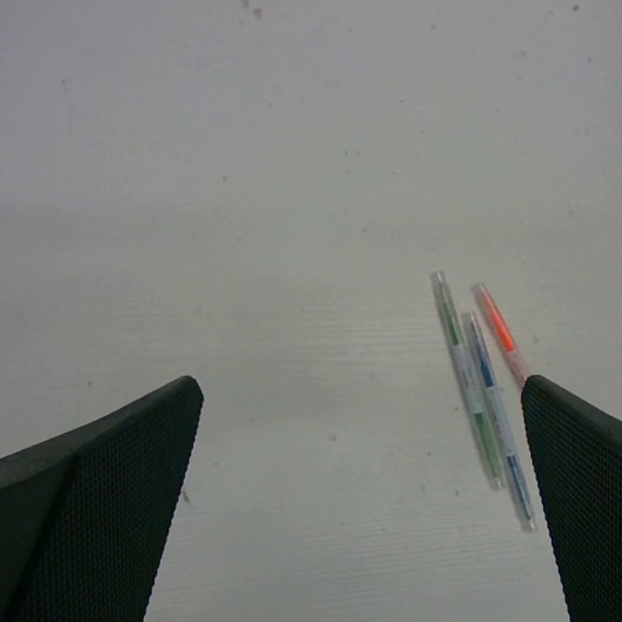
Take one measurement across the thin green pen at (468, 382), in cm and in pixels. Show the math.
True size ≈ 15.3 cm
Opposite edges: (434, 272), (501, 487)
Apparent size = √((501 - 434)² + (487 - 272)²) = 225 px
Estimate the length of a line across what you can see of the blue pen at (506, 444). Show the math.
True size ≈ 15.1 cm
Opposite edges: (468, 314), (532, 529)
Apparent size = √((532 - 468)² + (529 - 314)²) = 224 px
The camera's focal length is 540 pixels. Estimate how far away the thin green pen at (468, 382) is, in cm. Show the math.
Depth = focal length × true size / apparent size = 540 × 15.3 / 225 = 36.7 cm
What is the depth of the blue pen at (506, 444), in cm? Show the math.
Depth = focal length × true size / apparent size = 540 × 15.1 / 224 = 36.4 cm
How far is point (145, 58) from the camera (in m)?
0.37
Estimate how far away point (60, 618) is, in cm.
8.7
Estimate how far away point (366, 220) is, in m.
0.38
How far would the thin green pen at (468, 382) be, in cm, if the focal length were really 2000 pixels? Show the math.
Depth = focal length × true size / apparent size = 2000 × 15.3 / 225 = 136.0 cm
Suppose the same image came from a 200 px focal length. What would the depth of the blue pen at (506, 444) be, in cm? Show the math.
Depth = focal length × true size / apparent size = 200 × 15.1 / 224 = 13.5 cm
